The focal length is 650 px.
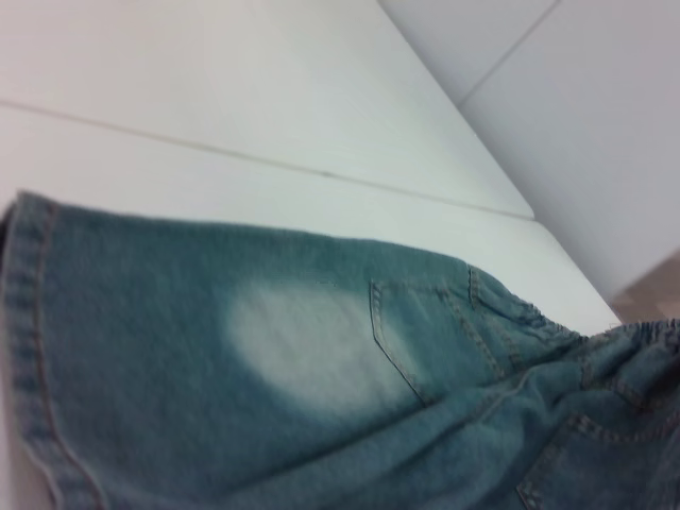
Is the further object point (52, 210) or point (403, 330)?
point (403, 330)

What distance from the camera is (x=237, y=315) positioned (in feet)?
1.20

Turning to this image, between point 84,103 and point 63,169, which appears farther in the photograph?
point 84,103

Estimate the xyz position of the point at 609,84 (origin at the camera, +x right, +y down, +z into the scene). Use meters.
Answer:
(0.386, -0.245, 0.913)

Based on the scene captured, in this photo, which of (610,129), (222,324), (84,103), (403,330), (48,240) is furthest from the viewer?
(610,129)

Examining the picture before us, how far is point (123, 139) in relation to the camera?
0.41 m

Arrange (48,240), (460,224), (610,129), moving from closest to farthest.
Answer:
(48,240), (460,224), (610,129)

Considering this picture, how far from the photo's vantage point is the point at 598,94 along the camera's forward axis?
0.92 meters

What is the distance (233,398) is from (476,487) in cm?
14.7

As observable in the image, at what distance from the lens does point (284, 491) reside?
284 millimetres

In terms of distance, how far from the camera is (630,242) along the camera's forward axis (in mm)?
899

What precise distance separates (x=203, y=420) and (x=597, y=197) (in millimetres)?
774

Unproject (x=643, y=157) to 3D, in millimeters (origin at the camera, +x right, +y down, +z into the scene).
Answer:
(421, -139, 887)

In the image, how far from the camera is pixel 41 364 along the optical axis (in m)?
0.27

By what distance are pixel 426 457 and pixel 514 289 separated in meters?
0.35

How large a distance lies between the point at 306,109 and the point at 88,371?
0.41 metres

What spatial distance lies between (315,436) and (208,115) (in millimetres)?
270

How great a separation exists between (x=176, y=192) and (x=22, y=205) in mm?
109

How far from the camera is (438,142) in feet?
2.74

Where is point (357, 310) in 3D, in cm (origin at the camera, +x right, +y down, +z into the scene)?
(1.7, 3.6, 44.8)

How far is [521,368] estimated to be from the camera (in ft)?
1.76

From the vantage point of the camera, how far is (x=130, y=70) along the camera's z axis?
46.6cm
